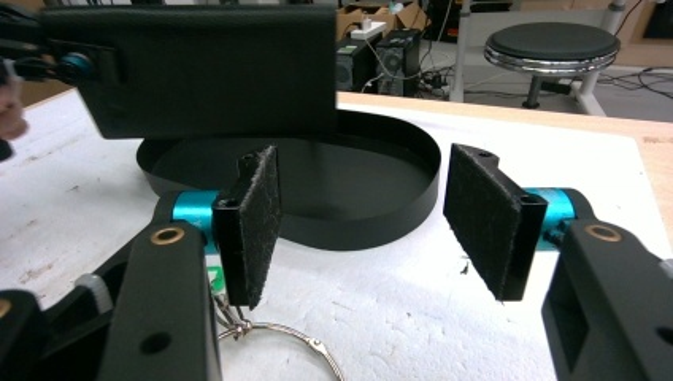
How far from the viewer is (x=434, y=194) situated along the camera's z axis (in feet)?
0.855

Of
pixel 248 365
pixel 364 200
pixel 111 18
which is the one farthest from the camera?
pixel 364 200

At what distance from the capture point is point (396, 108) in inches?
17.02

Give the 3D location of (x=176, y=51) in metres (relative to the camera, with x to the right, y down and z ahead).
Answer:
(-0.106, -0.093, 0.229)

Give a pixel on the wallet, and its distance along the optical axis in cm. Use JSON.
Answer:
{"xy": [215, 67], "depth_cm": 23.7}

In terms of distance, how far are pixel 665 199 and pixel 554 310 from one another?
272mm

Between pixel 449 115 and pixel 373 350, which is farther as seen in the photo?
pixel 449 115

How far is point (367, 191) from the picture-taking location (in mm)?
294

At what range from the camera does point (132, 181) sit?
0.345 meters

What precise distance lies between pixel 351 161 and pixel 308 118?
0.083 meters

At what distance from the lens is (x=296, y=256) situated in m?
0.247

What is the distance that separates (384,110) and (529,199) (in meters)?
0.368

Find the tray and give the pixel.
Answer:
(365, 215)

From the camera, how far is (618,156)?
0.983 feet

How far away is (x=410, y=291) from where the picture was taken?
0.214 meters

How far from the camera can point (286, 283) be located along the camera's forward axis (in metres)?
0.228

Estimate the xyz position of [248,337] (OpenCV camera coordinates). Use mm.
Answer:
(-51, 86, 201)

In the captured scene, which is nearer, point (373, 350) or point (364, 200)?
point (373, 350)

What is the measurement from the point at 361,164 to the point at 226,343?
19.2 cm

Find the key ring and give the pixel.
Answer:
[286,346]
